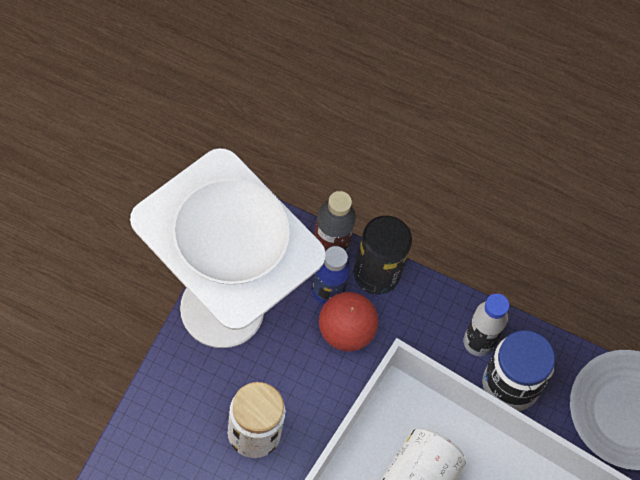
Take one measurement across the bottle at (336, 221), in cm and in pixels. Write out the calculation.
True size ≈ 4.9 cm
Endpoints: (317, 218), (353, 225)
Apparent size = √((353 − 317)² + (225 − 218)²) = 37 px
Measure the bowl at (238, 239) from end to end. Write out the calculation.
True size ≈ 13.8 cm
Endpoints: (191, 192), (270, 270)
Apparent size = √((270 − 191)² + (270 − 192)²) = 111 px
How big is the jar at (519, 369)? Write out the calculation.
True size ≈ 10.5 cm
Endpoints: (501, 400), (540, 335)
Apparent size = √((540 − 501)² + (400 − 335)²) = 76 px
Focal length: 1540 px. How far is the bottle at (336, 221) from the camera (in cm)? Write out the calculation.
Depth = focal length × true size / apparent size = 1540 × 4.9 / 37 = 203.9 cm
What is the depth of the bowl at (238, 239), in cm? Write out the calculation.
Depth = focal length × true size / apparent size = 1540 × 13.8 / 111 = 191.5 cm
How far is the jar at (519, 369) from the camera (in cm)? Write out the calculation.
Depth = focal length × true size / apparent size = 1540 × 10.5 / 76 = 212.8 cm
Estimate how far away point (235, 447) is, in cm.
200.9
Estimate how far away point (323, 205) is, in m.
2.067
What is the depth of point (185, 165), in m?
3.038
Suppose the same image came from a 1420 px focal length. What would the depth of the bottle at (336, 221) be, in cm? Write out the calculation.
Depth = focal length × true size / apparent size = 1420 × 4.9 / 37 = 188.1 cm
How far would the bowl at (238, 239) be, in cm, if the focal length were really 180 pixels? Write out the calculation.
Depth = focal length × true size / apparent size = 180 × 13.8 / 111 = 22.4 cm
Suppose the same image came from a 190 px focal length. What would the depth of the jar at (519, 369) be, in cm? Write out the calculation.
Depth = focal length × true size / apparent size = 190 × 10.5 / 76 = 26.2 cm
